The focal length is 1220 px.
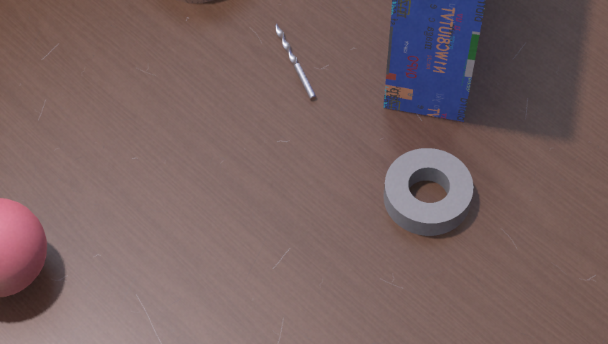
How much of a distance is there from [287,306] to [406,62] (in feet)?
0.684

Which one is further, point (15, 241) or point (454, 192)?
point (454, 192)

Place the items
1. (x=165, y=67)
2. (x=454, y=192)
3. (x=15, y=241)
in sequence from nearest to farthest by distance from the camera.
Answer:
(x=15, y=241)
(x=454, y=192)
(x=165, y=67)

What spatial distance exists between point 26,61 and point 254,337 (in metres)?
0.321

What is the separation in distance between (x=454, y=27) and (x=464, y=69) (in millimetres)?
49

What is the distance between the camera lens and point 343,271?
913 mm

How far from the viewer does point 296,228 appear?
3.061ft

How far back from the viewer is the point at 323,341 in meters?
0.883

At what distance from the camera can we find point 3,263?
852 mm

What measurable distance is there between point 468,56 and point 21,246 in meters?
0.356

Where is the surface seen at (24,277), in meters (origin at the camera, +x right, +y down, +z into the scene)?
(-0.199, 0.075, 0.868)

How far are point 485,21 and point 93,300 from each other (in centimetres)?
40.8

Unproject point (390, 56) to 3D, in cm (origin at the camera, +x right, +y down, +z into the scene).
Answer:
(6.6, -8.8, 93.5)

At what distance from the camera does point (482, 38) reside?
103.1 cm

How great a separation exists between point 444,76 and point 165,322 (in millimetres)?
283

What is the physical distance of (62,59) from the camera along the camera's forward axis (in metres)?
1.022

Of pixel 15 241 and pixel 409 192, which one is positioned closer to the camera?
pixel 15 241

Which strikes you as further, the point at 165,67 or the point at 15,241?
the point at 165,67

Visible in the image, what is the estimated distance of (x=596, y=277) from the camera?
0.909 metres

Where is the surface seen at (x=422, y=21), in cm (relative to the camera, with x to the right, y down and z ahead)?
(8.7, -11.0, 89.2)

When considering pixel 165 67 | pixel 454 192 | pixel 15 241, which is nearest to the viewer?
pixel 15 241

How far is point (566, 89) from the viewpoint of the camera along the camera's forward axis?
3.287 feet

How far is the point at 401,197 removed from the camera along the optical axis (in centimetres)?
92.5
